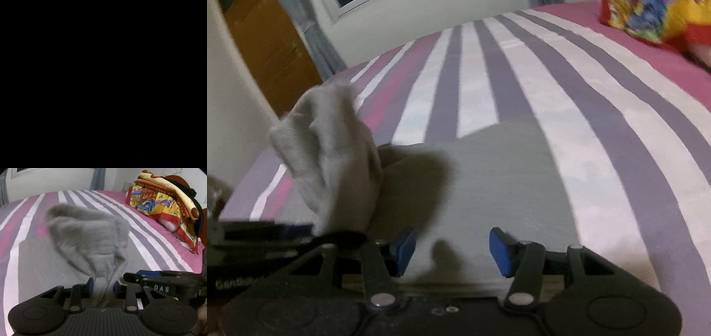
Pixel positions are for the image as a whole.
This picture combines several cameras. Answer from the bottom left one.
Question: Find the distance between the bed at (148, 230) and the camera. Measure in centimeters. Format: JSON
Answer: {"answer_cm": 46}

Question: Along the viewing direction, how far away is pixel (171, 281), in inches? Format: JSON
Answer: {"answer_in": 4}

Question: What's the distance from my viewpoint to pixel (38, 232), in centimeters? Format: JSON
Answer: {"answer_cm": 27}

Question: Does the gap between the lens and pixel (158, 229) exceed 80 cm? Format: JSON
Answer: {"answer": false}

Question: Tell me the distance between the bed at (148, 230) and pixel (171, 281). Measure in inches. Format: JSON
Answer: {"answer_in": 17}

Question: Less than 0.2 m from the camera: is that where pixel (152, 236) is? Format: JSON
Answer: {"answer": false}

